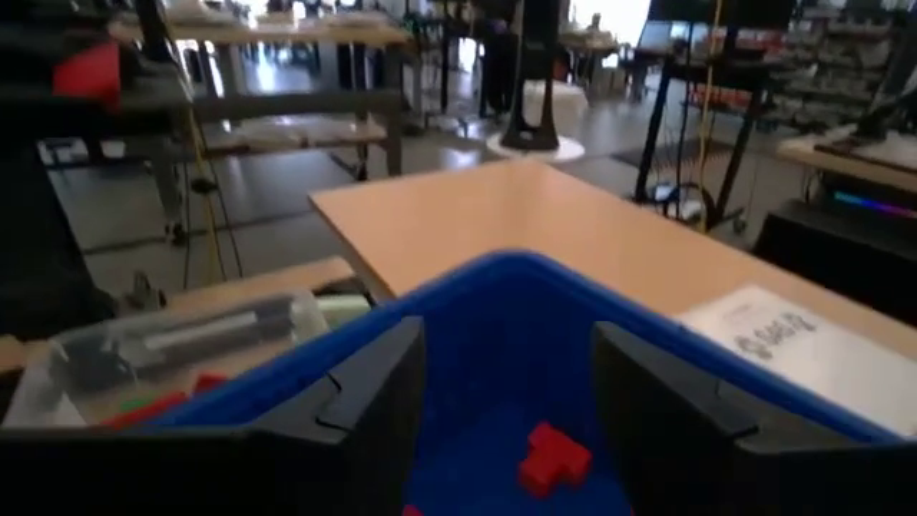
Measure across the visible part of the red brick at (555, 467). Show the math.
Actual size ≈ 6.0 cm
Edges: (527, 451), (581, 483)
Size in the image = √((581 - 527)² + (483 - 451)²) = 63 px
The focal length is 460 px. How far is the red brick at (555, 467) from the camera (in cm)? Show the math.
Distance = focal length × actual size / size in the image = 460 × 6.0 / 63 = 43.8 cm
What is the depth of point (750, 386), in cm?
32.4
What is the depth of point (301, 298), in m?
0.531
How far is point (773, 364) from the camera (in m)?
0.652
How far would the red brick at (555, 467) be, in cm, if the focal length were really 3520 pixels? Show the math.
Distance = focal length × actual size / size in the image = 3520 × 6.0 / 63 = 335.2 cm
